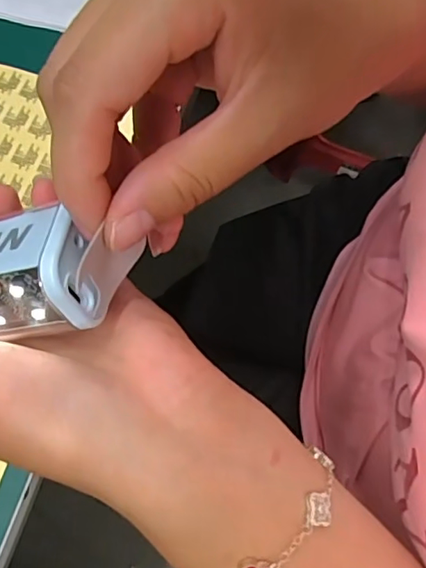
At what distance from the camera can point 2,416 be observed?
0.477 feet

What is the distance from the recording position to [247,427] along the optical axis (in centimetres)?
16.6

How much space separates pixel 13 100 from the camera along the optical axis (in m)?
0.323

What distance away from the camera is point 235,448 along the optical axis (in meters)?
0.160

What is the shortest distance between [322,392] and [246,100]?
0.265 metres

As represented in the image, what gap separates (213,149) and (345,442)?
254 millimetres

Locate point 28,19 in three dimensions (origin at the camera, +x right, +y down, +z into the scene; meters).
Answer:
(-0.121, -0.171, 0.347)

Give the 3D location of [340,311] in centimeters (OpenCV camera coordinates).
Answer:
(8.1, 1.8, 37.6)

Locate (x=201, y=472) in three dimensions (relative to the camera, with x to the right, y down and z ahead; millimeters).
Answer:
(-4, 52, 152)

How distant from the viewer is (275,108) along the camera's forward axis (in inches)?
5.98

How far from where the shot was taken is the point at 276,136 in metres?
0.157

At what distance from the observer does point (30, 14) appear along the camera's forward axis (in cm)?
34.7

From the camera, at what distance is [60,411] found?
0.477 ft

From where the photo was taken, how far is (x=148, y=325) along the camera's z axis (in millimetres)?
174

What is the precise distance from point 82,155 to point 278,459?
10.5 centimetres
